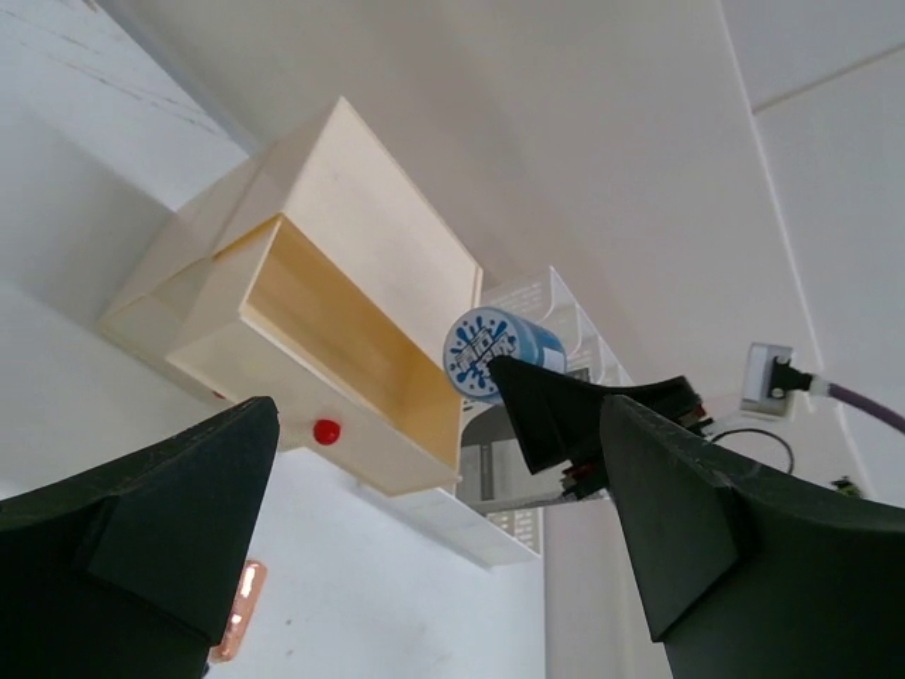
Q1. What left-right shift would put the TCP in line with the red knob seen at (328, 430)?
(A) 8.3cm right
(B) 8.3cm left
A1. (B)

Q2. How far back from the lens is the red knob seen at (328, 430)?
(A) 10.9cm
(B) 20.6cm
(C) 73.0cm
(D) 38.7cm
A2. (D)

